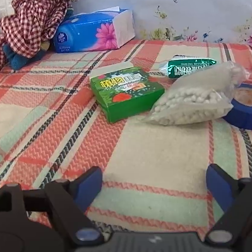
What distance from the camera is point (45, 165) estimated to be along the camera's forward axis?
0.172m

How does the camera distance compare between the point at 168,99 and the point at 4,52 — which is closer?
the point at 168,99

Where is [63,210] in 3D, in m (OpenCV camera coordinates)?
(-0.023, 0.030, 0.075)

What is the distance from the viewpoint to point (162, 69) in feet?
0.921

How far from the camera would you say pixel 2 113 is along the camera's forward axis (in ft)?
0.807

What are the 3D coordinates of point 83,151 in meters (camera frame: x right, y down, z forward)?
(-0.035, 0.021, 0.182)

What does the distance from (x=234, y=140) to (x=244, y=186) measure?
0.304 ft

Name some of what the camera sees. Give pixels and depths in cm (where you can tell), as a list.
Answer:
- green packet [191,66]
- green box [126,95]: 20.5 cm
- blue tape roll [251,110]: 17.4 cm
- red checked cloth [34,19]: 32.5 cm
- blue tissue box [93,30]: 35.3 cm

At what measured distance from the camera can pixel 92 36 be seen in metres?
0.360

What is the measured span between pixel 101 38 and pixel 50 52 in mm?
116

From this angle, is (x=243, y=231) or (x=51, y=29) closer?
(x=243, y=231)

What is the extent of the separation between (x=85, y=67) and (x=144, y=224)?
25.2 cm

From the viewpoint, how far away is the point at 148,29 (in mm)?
417

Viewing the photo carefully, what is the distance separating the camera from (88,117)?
0.220m

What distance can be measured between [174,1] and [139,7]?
0.070 meters

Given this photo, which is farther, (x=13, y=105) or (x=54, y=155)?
(x=13, y=105)

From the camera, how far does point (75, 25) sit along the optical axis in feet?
1.170

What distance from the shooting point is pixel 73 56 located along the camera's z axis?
1.186ft
